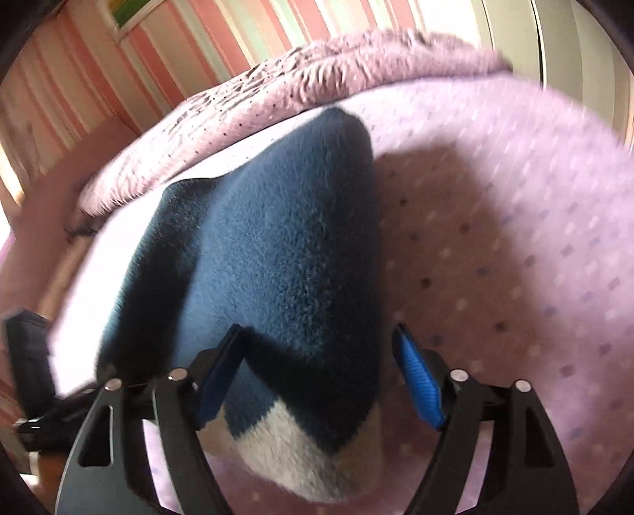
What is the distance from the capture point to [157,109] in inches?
49.74

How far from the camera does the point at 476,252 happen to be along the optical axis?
0.18 metres

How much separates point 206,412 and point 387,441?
116 mm

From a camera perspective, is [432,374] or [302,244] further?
[302,244]

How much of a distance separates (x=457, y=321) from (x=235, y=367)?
0.482 feet

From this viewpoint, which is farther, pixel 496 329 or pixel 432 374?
pixel 496 329

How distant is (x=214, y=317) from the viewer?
135 millimetres

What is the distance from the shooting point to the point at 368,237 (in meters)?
0.14

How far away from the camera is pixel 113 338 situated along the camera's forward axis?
140 mm

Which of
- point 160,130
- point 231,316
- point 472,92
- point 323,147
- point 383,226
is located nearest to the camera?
point 231,316

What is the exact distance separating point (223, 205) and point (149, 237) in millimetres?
87

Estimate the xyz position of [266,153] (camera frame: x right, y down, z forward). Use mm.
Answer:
(-46, -95, 200)

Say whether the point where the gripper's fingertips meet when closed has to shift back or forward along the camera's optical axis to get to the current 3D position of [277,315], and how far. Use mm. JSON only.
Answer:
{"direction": "back", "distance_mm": 20}

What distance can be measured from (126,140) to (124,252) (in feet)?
5.17

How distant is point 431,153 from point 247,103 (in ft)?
1.71

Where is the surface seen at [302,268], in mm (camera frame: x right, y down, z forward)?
(-7, 4, 115)

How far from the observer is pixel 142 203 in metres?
0.66

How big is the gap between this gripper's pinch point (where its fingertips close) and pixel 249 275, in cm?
4.8

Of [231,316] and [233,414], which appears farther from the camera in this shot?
[231,316]

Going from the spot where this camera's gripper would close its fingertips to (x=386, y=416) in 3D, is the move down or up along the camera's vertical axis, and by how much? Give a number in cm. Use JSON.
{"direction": "down", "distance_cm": 6.4}

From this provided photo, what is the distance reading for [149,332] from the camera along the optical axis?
6.12 inches

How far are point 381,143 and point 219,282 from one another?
300 millimetres

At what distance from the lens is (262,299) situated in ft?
0.39

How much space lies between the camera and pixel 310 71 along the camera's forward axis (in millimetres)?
500

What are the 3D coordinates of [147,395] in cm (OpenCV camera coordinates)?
(-6.1, 4.9, 6.2)

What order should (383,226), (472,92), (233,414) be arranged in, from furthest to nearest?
1. (472,92)
2. (383,226)
3. (233,414)

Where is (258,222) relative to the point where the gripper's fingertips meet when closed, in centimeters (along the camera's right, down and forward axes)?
(-3.7, -6.0, 1.8)
